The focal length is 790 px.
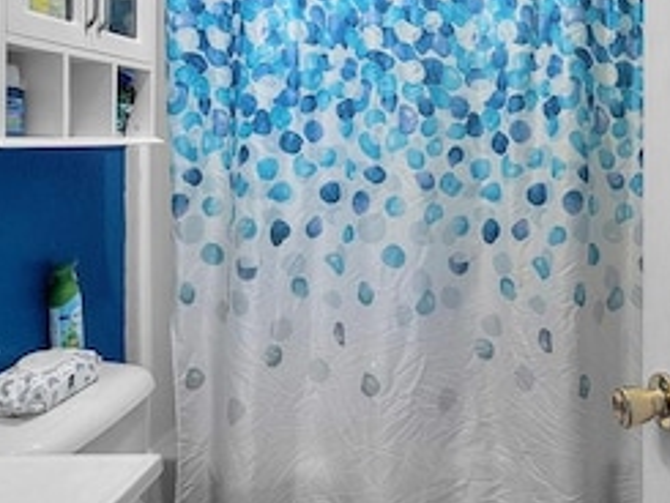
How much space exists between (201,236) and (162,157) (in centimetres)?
28

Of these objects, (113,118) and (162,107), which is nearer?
(113,118)

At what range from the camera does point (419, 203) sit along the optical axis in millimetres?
2029

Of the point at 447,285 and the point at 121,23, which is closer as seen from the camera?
the point at 121,23

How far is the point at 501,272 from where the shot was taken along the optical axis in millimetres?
2029

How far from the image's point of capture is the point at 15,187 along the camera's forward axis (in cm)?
167

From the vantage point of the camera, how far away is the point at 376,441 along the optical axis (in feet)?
7.07

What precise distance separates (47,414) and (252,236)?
69 centimetres

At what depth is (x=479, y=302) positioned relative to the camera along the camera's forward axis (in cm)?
206

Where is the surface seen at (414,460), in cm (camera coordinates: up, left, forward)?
(-53, -22, 216)

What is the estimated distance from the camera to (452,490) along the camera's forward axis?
216 centimetres

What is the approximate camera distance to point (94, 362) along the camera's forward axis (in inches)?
67.3

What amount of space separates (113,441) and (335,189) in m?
0.75

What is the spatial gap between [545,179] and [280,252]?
0.71 meters

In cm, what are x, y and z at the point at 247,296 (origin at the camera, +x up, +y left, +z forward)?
(-10, 21, 214)

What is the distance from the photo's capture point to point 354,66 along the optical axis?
6.50ft

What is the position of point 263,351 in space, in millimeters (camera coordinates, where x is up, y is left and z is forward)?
(-243, 163, 2172)

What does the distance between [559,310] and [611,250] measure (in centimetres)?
21

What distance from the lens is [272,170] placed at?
2070mm

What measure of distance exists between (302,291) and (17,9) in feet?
3.43

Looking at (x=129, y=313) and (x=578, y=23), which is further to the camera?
(x=129, y=313)
